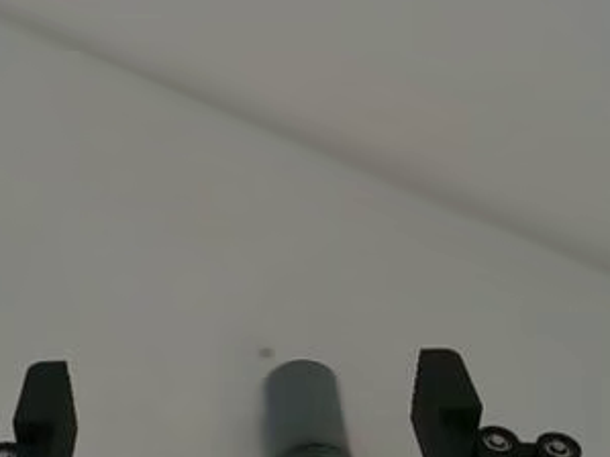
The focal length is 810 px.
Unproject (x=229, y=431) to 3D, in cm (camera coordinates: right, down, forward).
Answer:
(-2.6, 7.0, 27.0)

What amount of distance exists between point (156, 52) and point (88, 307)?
18.5 centimetres

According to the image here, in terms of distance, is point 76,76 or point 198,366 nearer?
point 198,366

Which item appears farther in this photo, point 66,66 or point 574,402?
point 66,66

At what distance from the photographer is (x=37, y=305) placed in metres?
0.301

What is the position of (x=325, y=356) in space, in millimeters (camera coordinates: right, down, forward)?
(7, 49, 305)

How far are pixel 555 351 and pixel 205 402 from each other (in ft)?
0.474

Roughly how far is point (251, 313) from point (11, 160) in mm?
145

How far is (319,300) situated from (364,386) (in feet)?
0.151

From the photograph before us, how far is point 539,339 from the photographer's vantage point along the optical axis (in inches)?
13.11

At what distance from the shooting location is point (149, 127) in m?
0.409

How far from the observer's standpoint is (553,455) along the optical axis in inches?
5.85

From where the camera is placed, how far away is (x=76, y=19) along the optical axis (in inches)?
17.78

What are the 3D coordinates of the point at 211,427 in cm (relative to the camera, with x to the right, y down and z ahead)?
(-3.2, 6.8, 27.0)

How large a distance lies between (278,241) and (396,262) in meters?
0.052

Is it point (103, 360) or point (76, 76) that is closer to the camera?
point (103, 360)

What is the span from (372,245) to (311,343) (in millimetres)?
71

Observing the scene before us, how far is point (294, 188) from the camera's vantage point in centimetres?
38.7

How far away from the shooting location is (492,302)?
0.346m

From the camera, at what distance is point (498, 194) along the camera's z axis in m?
0.391

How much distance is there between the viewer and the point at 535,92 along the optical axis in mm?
357
